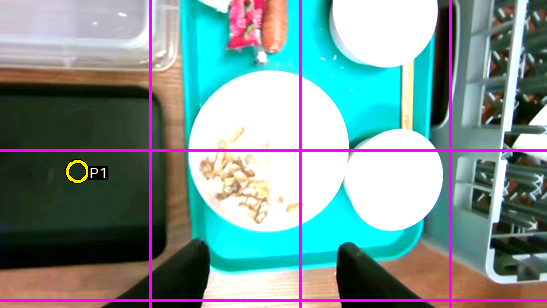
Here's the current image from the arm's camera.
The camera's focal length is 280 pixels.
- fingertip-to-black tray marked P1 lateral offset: Left by 23 cm
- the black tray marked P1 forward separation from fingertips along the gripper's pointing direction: 20 cm
